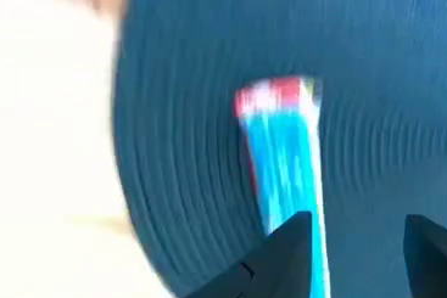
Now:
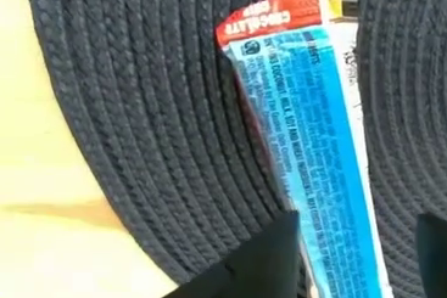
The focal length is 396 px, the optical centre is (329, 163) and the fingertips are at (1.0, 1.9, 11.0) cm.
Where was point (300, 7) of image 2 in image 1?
[288, 92]
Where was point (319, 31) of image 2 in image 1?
[298, 105]
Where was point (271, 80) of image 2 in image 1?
[266, 130]
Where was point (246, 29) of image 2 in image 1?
[254, 100]
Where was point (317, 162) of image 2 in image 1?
[290, 190]
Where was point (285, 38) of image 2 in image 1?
[278, 108]
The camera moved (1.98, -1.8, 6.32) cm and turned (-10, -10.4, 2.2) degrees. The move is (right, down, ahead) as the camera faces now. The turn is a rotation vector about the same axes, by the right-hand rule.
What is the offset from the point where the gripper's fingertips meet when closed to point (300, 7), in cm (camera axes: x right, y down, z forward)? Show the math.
In image 1: (288, 92)
Lens distortion: small
Corrected for the turn = (288, 92) rotated by (10, 10.4, -2.2) degrees = (356, 18)
Disparity in x = 356 - 300 = 56 px
Pixels from centre = 356 - 329 = 27 px
Depth = (focal length × move right - pixels from centre × move ahead) / disparity = (396 × 1.98 - 27 × 6.32) / 56 = (784.08 - 170.64) / 56 = 613.44 / 56 = 11.0 cm
Right of the camera = (x - centre x) × depth / focal length = (300 - 329) × 11.0 / 396 = -0.8 cm
Down from the camera = (y - centre y) × depth / focal length = (7 - 163) × 11.0 / 396 = -4.3 cm
From the fingertips = (right, down, depth) - fingertips = (-0.8, -4.3, 11.0) - (1.0, 1.9, 11.0) = (-1.8, -6.2, 0.0) cm
Between the fingers? no
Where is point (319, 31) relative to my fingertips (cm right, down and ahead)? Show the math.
In image 1: (298, 105)
Lens distortion: small
Corrected for the turn = (298, 105) rotated by (10, 10.4, -2.2) degrees = (367, 31)
Disparity in x = 367 - 319 = 48 px
Pixels from centre = 367 - 329 = 38 px
Depth = (focal length × move right - pixels from centre × move ahead) / disparity = (396 × 1.98 - 38 × 6.32) / 48 = (784.08 - 240.16) / 48 = 543.92 / 48 = 11.3 cm
Right of the camera = (x - centre x) × depth / focal length = (319 - 329) × 11.3 / 396 = -0.3 cm
Down from the camera = (y - centre y) × depth / focal length = (31 - 163) × 11.3 / 396 = -3.8 cm
From the fingertips = (right, down, depth) - fingertips = (-0.3, -3.8, 11.3) - (1.0, 1.9, 11.0) = (-1.3, -5.7, 0.3) cm
Between the fingers? no
